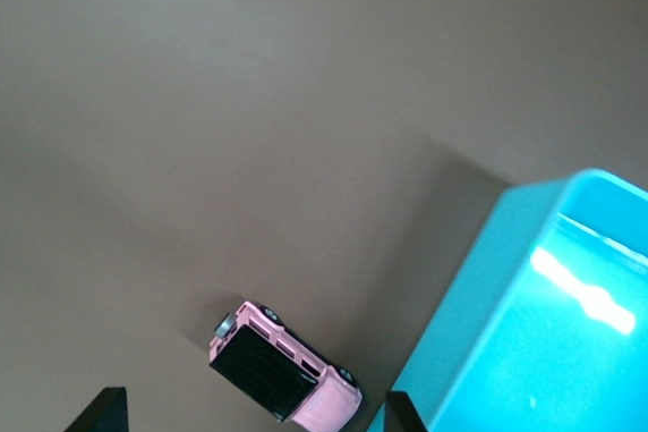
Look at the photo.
> From the wrist camera, does the pink jeep toy show up left or right of the gripper?
[A] left [B] right
[A] left
> From the wrist camera, does the turquoise bin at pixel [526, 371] show up left or right of the gripper?
[A] left [B] right
[B] right
> What's the distance to the turquoise bin from the camera position?
[A] 721 millimeters [B] 349 millimeters [C] 82 millimeters [D] 169 millimeters
[B] 349 millimeters
> Is the pink jeep toy beyond where the jaws end up after a 71 millimeters advance along their pointing direction?
[A] No [B] Yes
[B] Yes
